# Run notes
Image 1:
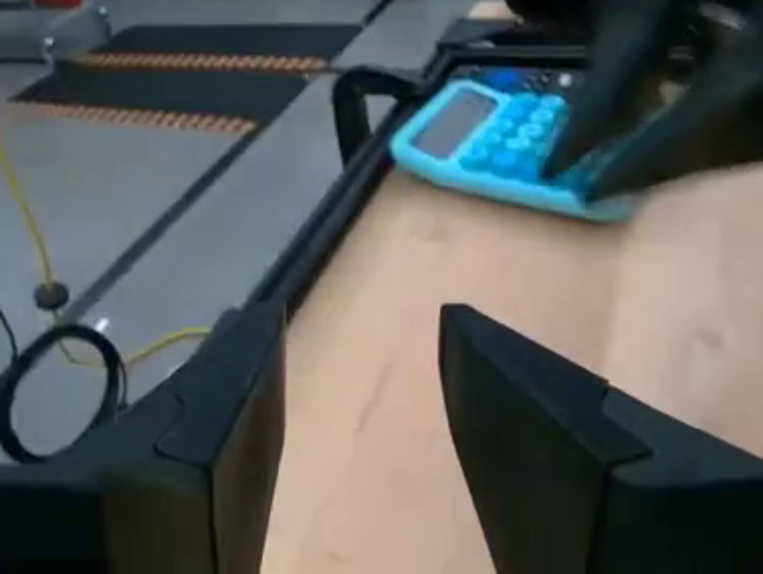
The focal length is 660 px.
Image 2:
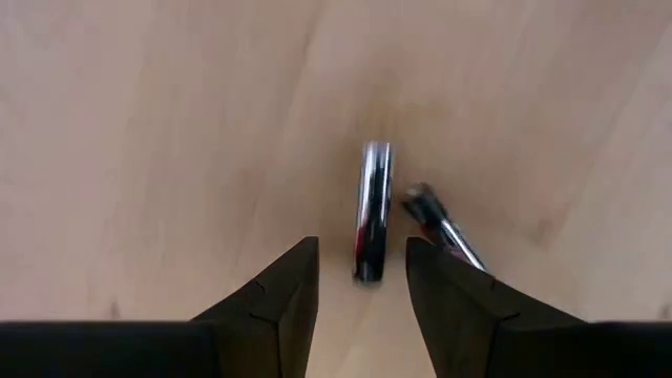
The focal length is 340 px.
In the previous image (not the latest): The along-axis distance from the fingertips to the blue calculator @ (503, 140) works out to 0.318 meters.
